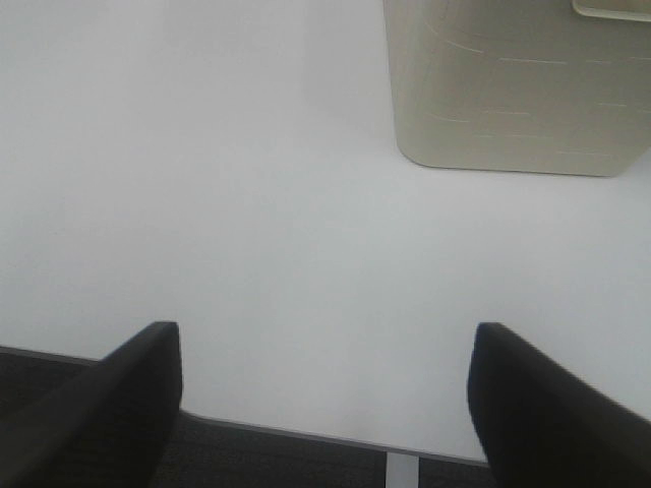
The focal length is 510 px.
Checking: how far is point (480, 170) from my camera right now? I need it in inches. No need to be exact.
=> 19 inches.
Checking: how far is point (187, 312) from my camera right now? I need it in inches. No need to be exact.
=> 15 inches.
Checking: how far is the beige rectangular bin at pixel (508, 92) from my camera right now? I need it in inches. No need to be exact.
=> 15 inches.
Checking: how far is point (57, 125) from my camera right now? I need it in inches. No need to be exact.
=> 18 inches.
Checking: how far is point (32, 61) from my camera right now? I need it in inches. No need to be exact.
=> 20 inches.
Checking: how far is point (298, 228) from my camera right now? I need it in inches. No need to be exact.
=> 17 inches.
